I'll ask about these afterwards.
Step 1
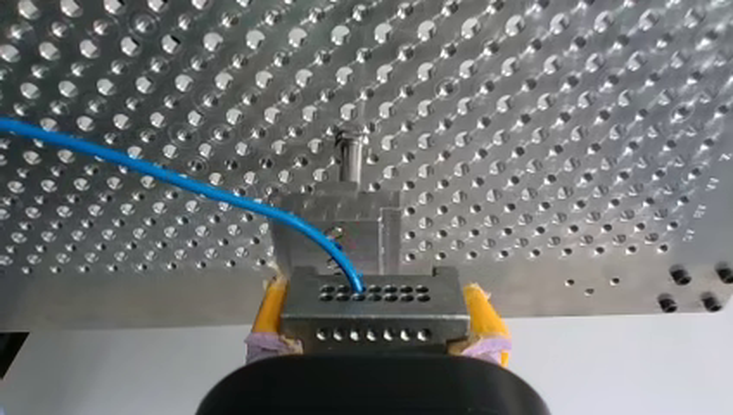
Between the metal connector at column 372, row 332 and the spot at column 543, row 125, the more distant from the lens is the spot at column 543, row 125.
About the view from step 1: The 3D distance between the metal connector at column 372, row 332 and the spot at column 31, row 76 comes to 237mm.
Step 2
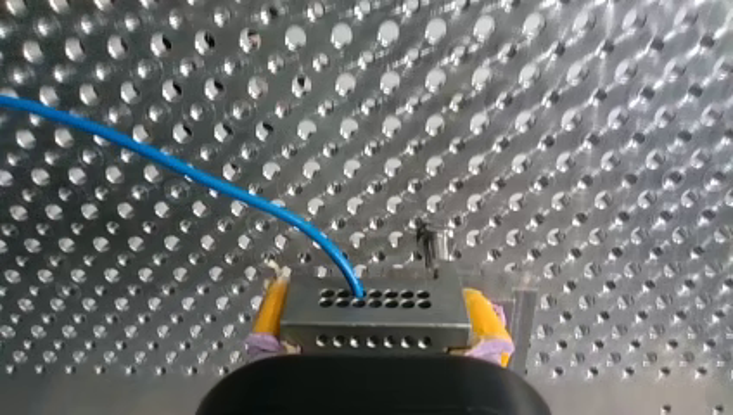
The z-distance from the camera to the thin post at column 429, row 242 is 261mm.
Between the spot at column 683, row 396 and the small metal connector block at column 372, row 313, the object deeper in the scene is the spot at column 683, row 396.
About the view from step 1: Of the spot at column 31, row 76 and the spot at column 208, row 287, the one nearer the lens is the spot at column 31, row 76.
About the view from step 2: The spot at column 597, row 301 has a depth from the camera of 279mm.
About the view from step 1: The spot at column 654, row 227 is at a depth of 320mm.
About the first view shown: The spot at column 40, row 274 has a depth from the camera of 357mm.
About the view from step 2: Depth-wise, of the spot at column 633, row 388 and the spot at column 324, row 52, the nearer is the spot at column 324, row 52.
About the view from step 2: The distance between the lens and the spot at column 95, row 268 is 292mm.
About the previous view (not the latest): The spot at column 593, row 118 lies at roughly 270mm from the camera.
